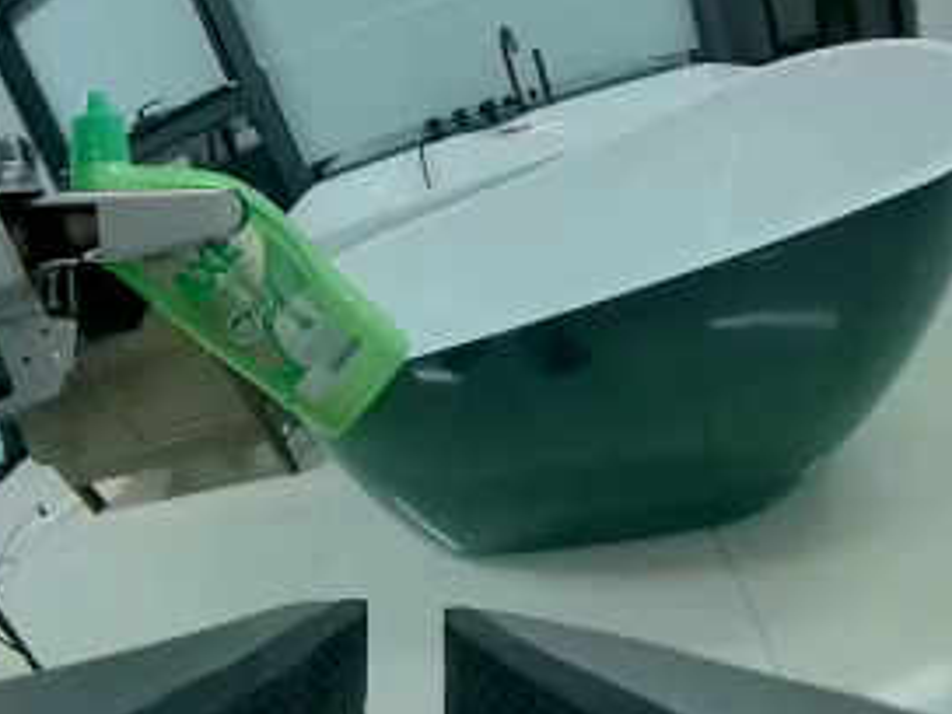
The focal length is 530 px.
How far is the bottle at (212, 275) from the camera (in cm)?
29.3
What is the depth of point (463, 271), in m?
1.085
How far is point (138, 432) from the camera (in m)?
1.293
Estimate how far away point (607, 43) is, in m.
1.612
